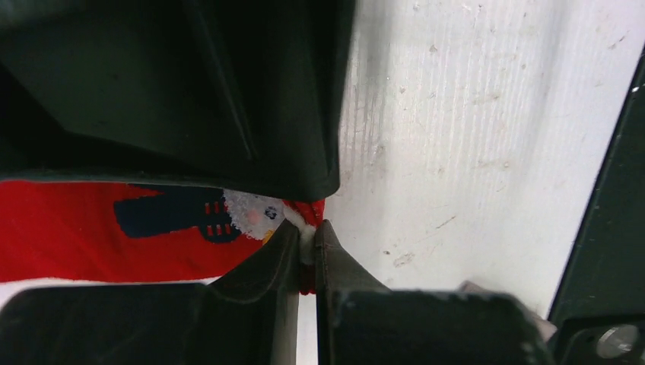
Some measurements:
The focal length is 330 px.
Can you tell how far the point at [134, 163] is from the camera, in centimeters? 6.8 centimeters
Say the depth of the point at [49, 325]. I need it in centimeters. 3.2 centimeters
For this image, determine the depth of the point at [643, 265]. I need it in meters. 0.211 meters
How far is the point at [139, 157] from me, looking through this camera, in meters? 0.068 meters
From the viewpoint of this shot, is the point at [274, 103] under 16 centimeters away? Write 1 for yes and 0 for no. 1
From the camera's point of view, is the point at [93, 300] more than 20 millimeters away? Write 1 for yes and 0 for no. 1
